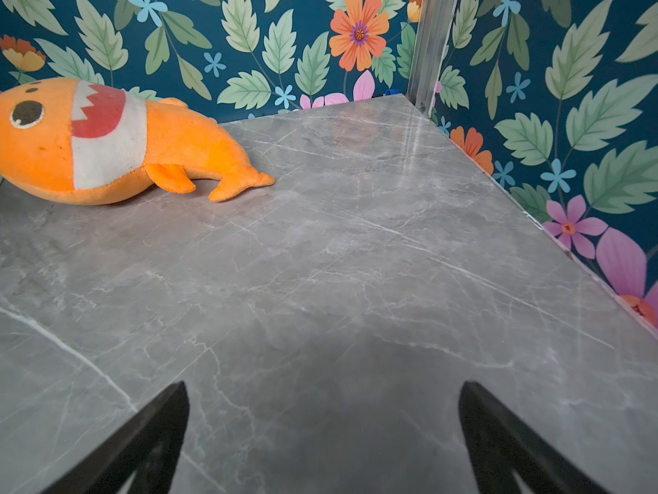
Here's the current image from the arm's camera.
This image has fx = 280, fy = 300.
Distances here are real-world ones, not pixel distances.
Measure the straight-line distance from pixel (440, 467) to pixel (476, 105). It comes to 39cm.
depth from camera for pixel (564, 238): Its depth is about 30cm.
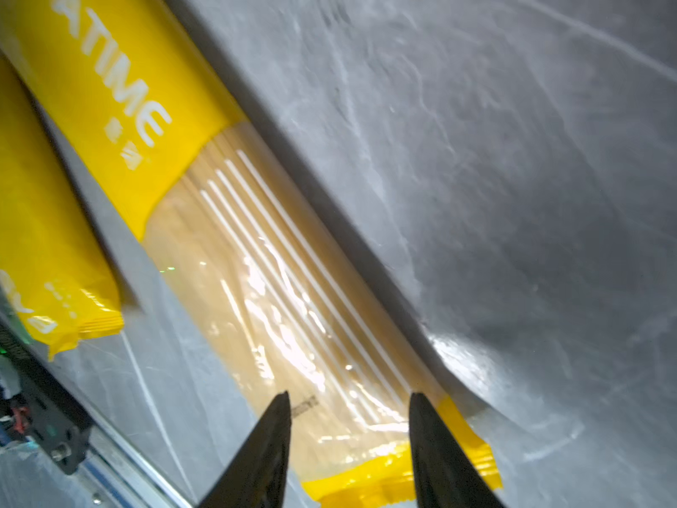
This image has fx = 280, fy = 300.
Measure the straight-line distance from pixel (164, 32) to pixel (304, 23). It comes to 6cm.
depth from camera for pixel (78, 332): Its depth is about 18cm.
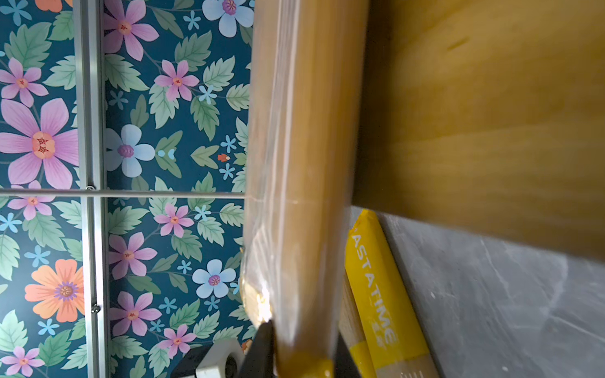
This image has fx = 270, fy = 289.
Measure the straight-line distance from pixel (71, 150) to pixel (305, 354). It comes to 55cm.
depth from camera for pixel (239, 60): Its depth is about 50cm.
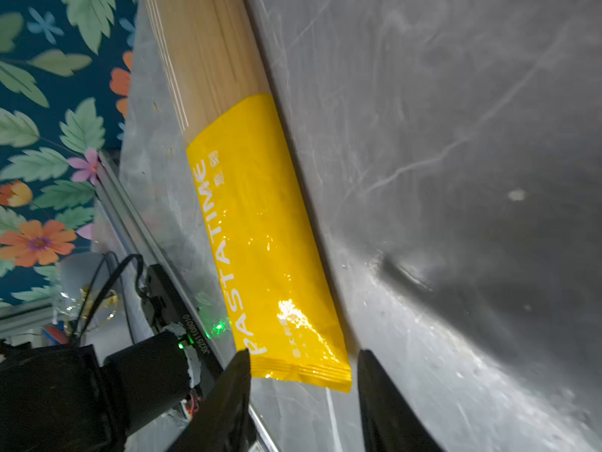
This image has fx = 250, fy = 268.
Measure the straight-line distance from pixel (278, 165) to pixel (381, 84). It comes to 6cm.
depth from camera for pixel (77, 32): Its depth is about 30cm.
